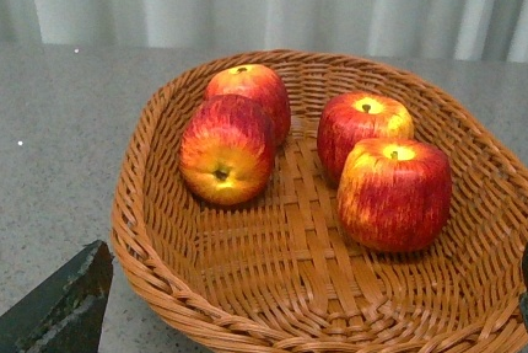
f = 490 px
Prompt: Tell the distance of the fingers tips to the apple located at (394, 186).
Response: 7.1 in.

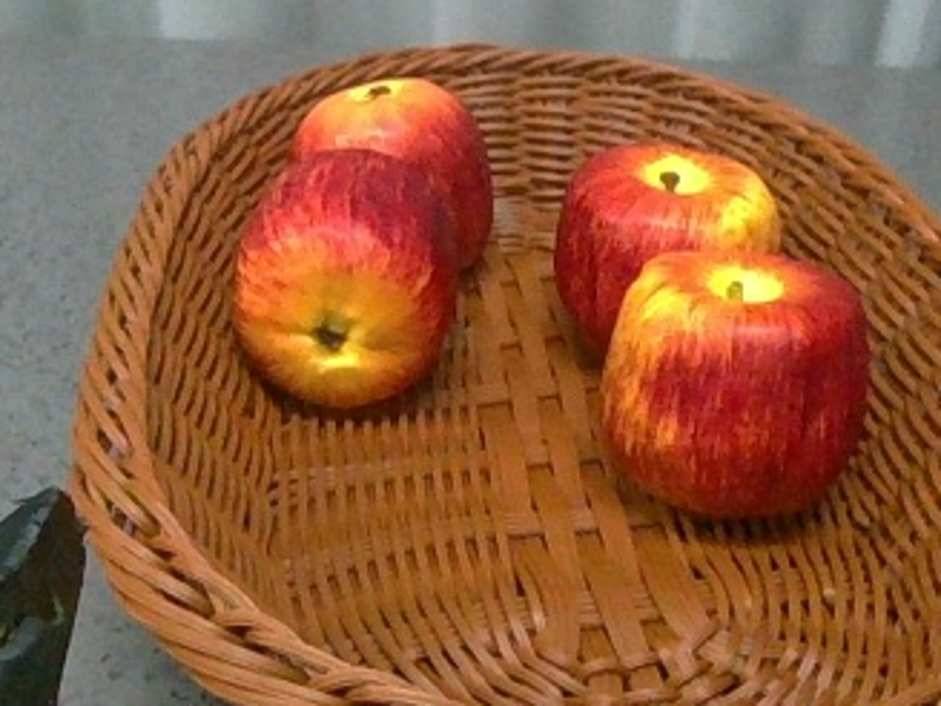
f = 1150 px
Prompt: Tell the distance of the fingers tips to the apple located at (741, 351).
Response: 7.1 in.

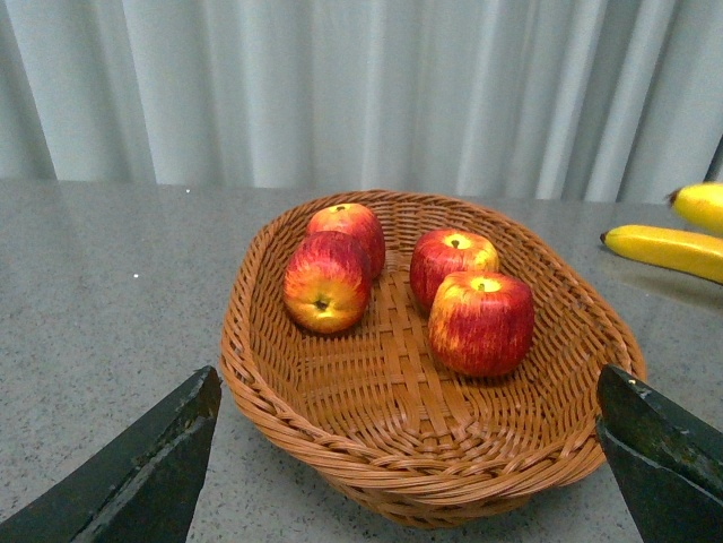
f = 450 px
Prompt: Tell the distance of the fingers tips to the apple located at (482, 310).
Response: 7.1 in.

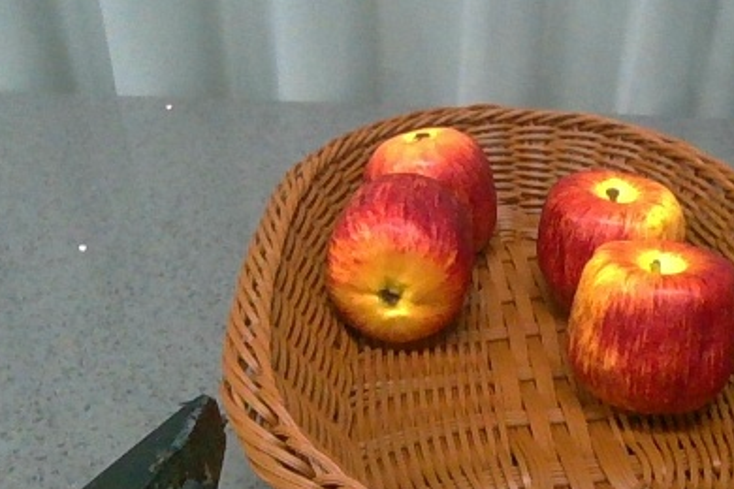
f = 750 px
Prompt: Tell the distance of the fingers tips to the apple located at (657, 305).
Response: 7.1 in.

